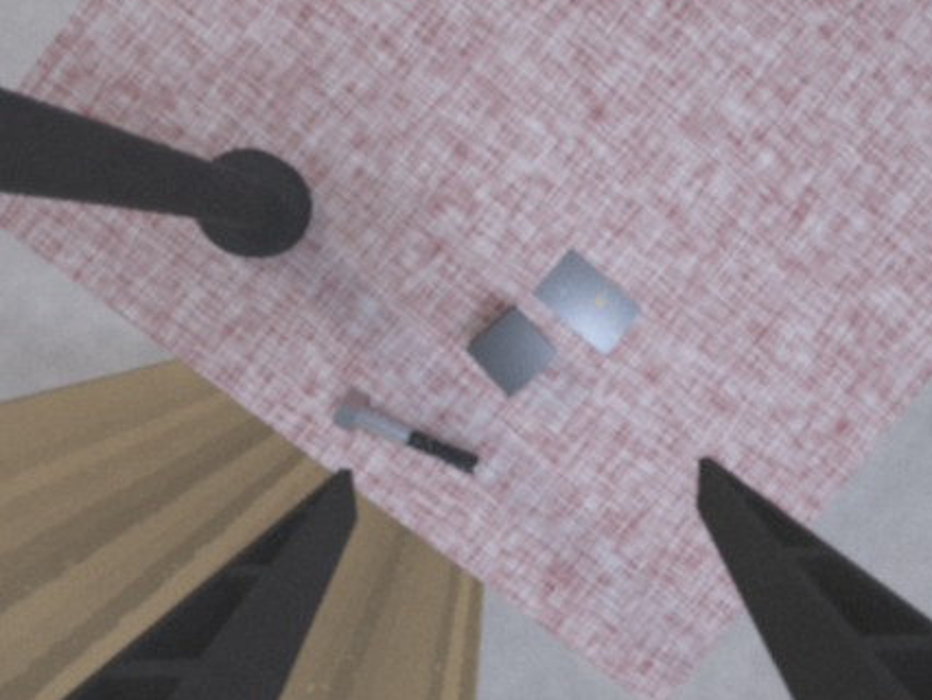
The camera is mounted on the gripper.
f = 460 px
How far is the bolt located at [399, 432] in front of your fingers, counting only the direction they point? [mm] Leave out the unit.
255
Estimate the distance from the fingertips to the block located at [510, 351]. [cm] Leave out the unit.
24.8
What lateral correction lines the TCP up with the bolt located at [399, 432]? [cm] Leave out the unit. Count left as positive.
+10.2
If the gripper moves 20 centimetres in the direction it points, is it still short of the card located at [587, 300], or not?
yes
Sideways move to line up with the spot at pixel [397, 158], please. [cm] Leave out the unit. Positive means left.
+10.6
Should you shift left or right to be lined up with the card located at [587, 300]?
right
